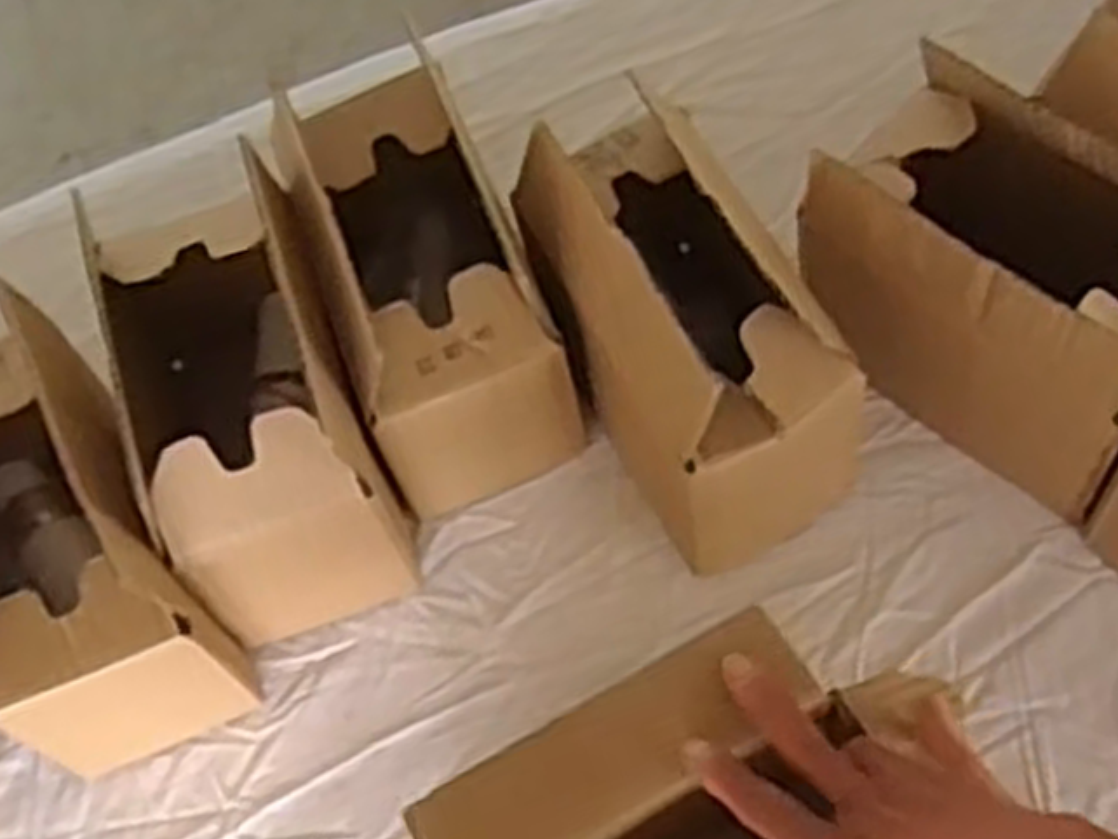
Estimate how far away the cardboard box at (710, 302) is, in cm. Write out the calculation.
Opposite edges: (540, 122), (805, 531)
Actual size ≈ 23.5 cm
Apparent size = √((805 - 540)² + (531 - 122)²) = 487 px
Focal length ≈ 1390 px
Depth = focal length · actual size / apparent size = 1390 · 23.5 / 487 = 67.1 cm
